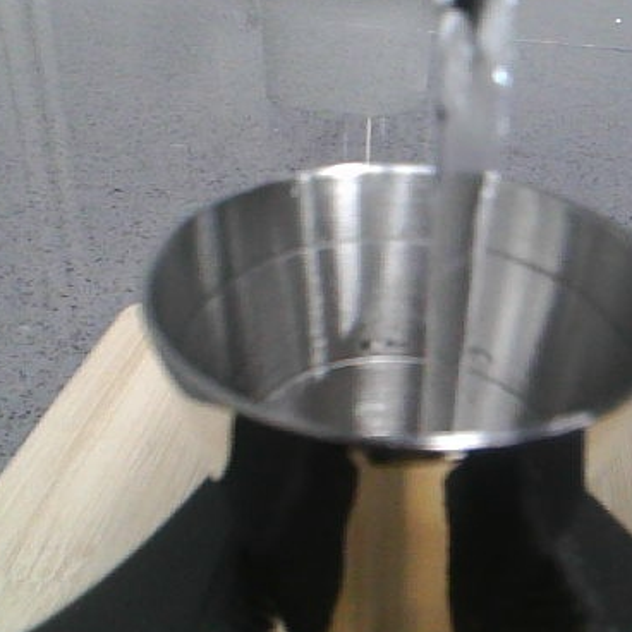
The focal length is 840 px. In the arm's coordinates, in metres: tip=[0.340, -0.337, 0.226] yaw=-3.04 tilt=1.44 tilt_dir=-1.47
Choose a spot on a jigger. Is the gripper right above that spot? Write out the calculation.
Jigger: at (402, 519)
Spot straight below the gripper: (387, 472)
Error right in the picture ≈ 0.000 m
Error up in the picture ≈ -0.044 m
Picture right, in the arm's axes = (cos(yaw), sin(yaw)) = (cos(-3.04), sin(-3.04)) = (-0.995, -0.101)
Picture up, in the arm's axes = (-sin(yaw), cos(yaw)) = (0.101, -0.995)
Move = error right × picture right + error up × picture up = 0.000 × (-0.995, -0.101) + (-0.044) × (0.101, -0.995) = (-0.004, 0.044) m
New position = tip + move = (0.340, -0.337) + (-0.004, 0.044) = (0.336, -0.293) m
Distance to move = √((-0.004)² + 0.044²) = 0.044 m
Lined up (within 0.02 m)? 0.044 ≥ 0.02, so no
